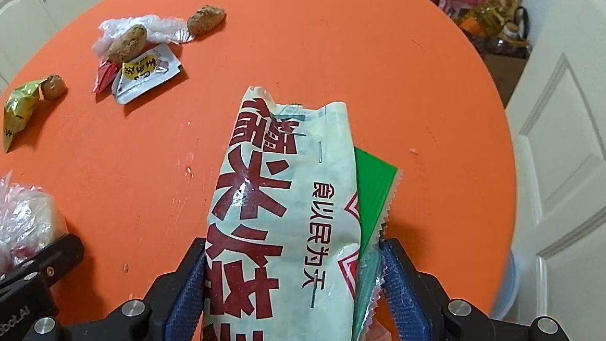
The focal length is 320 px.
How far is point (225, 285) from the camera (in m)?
0.094
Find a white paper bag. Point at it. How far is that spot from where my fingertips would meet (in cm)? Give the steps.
Where the fingertips would meet: pixel (296, 254), depth ≈ 12.9 cm
White paper bag: pixel (284, 229), depth ≈ 10.0 cm
Forward = object depth - fingertip depth = 10.0 - 12.9 = -2.9 cm
Right of the fingertips ≈ -0.4 cm
Down from the fingertips ≈ -1.7 cm
Total distance = sqrt(forward^2 + right^2 + down^2) = sqrt((-2.9)^2 + (-0.4)^2 + (-1.7)^2) = 3.4 cm
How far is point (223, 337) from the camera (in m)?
0.088
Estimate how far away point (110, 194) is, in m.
0.181
